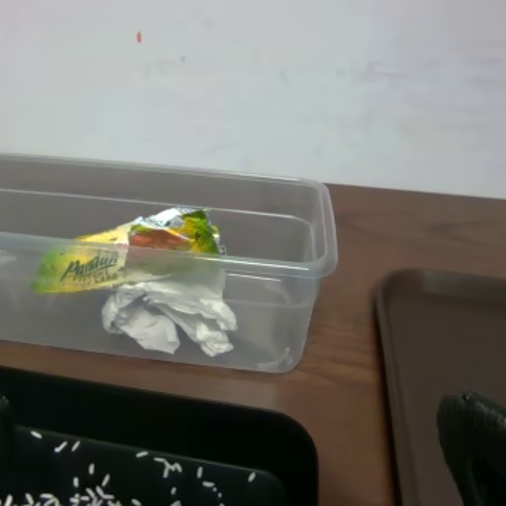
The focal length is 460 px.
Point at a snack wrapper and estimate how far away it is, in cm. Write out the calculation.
Pixel: (79, 267)
Opposite edges: (33, 283), (215, 227)
Size in the image = sqrt((215 - 33)^2 + (283 - 227)^2) = 190 px
True size ≈ 12.8 cm
Distance = focal length * true size / size in the image = 460 * 12.8 / 190 = 31.0 cm
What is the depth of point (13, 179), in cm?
40.0
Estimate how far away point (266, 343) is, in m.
0.310
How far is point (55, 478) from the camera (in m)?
0.249
